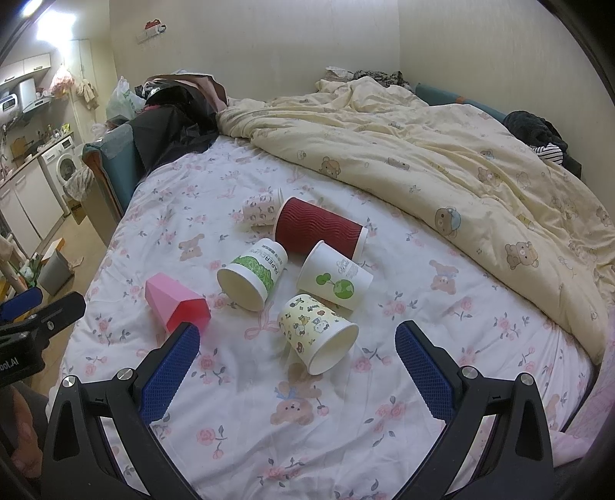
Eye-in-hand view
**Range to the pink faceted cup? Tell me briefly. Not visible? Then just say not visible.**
9.5 inches from the camera.

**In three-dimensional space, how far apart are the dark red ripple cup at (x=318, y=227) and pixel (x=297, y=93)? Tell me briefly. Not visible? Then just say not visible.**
About 56.3 inches, straight-line.

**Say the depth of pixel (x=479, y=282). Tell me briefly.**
Close to 11.4 inches.

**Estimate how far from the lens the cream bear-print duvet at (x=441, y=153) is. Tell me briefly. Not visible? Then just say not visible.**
About 20.4 inches.

